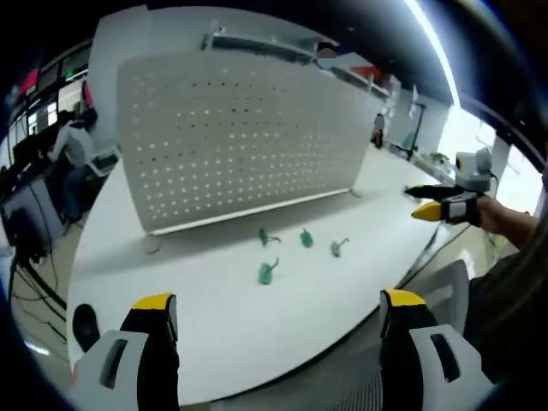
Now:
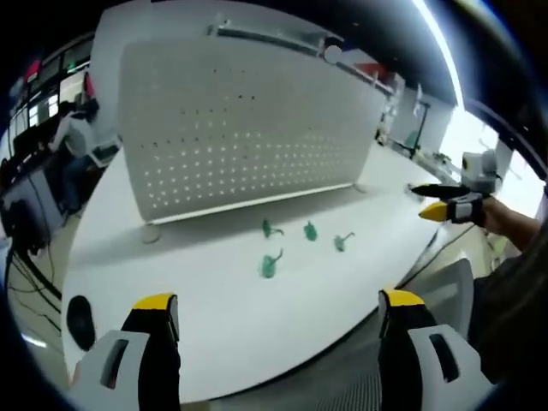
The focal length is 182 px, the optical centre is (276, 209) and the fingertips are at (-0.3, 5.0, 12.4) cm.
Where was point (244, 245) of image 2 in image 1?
[242, 253]
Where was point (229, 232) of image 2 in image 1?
[227, 241]
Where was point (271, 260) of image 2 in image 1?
[268, 268]
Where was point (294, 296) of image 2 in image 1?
[291, 302]
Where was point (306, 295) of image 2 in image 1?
[303, 301]
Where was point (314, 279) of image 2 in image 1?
[310, 285]
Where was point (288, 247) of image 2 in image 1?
[284, 255]
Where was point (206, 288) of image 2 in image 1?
[206, 296]
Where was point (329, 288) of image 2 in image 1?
[325, 293]
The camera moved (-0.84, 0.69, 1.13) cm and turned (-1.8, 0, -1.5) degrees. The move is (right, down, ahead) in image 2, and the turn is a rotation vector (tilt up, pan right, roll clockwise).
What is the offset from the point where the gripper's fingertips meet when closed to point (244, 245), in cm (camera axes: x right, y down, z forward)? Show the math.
Match in image 1: (242, 253)
Lens distortion: small
With the camera's turn undone = (242, 253) rotated by (1.8, 0, 1.5) degrees = (241, 246)
Shift in x = 241 - 244 = -3 px, too small to triangulate
Depth by eye ≈ 35.2 cm
Right of the camera ≈ -6.4 cm
Down from the camera ≈ 7.1 cm
Offset = (right, down, depth) - fingertips = (-6.4, 7.1, 35.2) - (-0.3, 5.0, 12.4) = (-6.1, 2.1, 22.8) cm
Between the fingers? no
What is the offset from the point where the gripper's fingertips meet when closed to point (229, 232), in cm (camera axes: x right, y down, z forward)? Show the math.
Match in image 1: (227, 241)
Lens distortion: small
With the camera's turn undone = (227, 241) rotated by (1.8, 0, 1.5) degrees = (226, 234)
Shift in x = 226 - 229 = -3 px, too small to triangulate
Depth by eye ≈ 37.2 cm
Right of the camera ≈ -9.8 cm
Down from the camera ≈ 4.9 cm
Offset = (right, down, depth) - fingertips = (-9.8, 4.9, 37.2) - (-0.3, 5.0, 12.4) = (-9.5, -0.1, 24.8) cm
Between the fingers? no
